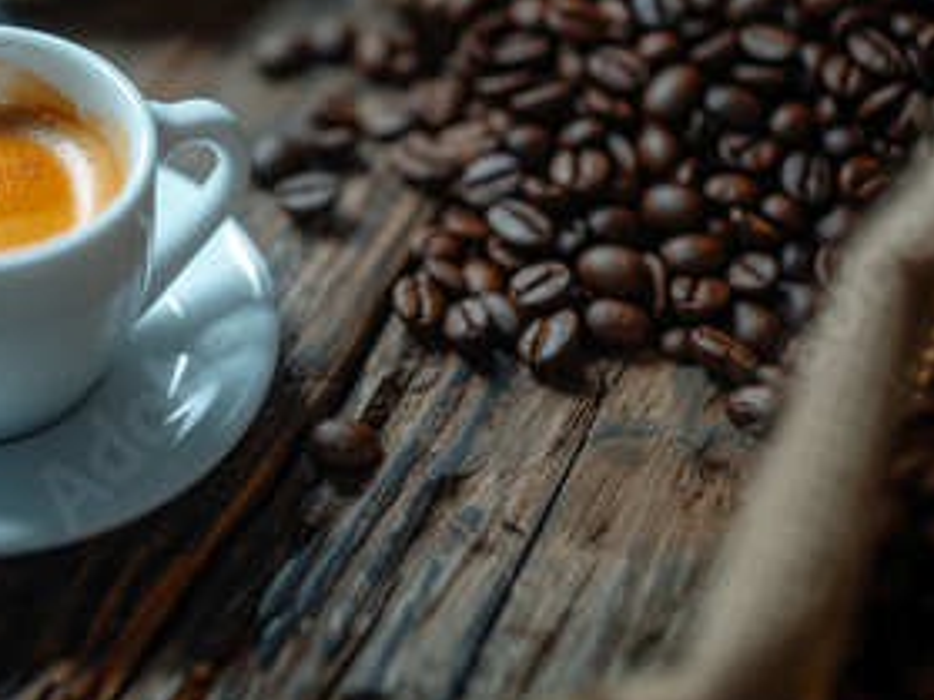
[request] What's the as-the-crow-flies distance from the white saucer located at (1, 480) to the cup handle located at (209, 195)?
[reply] 2.7 in
